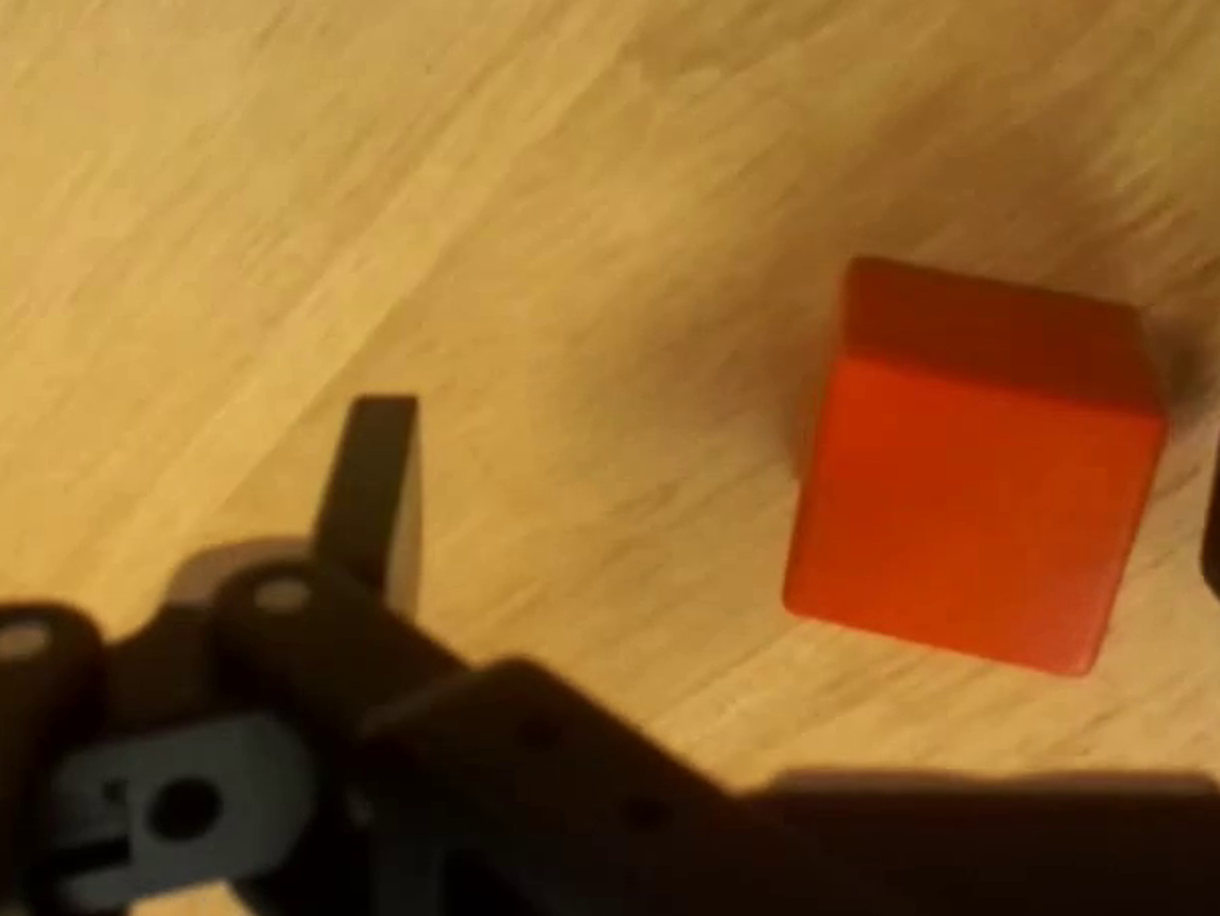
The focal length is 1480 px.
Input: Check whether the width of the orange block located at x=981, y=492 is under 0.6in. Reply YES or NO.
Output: NO
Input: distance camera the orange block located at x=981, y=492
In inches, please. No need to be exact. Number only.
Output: 6
